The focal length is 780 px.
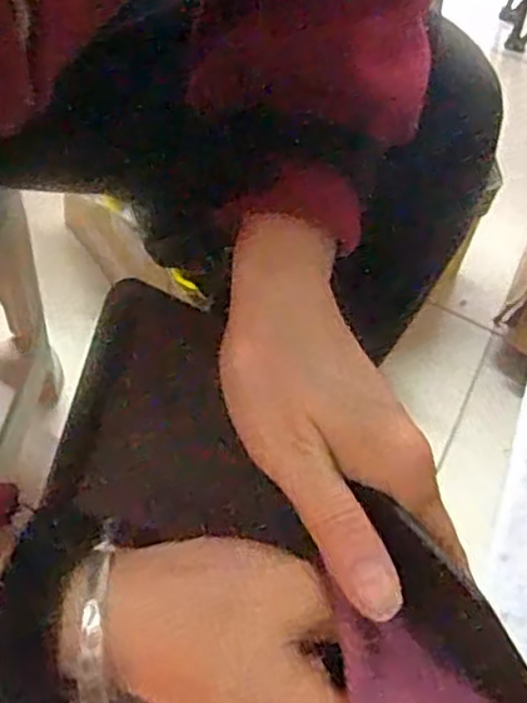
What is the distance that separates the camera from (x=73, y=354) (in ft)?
2.970

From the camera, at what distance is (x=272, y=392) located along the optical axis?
27.8cm

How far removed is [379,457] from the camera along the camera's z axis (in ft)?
0.903

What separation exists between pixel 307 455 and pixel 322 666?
0.202 ft

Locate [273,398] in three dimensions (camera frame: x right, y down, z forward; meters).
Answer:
(0.003, 0.015, 0.278)

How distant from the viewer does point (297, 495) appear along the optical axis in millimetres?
274

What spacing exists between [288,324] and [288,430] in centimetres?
3.8

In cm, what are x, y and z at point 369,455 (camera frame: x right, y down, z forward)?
(3.6, 3.4, 27.5)

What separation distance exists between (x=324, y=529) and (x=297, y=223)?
0.110 m

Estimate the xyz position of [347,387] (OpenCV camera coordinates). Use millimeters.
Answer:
(29, 11, 279)

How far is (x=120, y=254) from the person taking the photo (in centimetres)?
84.7

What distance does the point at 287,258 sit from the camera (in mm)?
291

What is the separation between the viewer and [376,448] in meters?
0.276

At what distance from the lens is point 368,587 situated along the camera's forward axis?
26.1cm

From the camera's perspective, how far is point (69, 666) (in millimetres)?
258
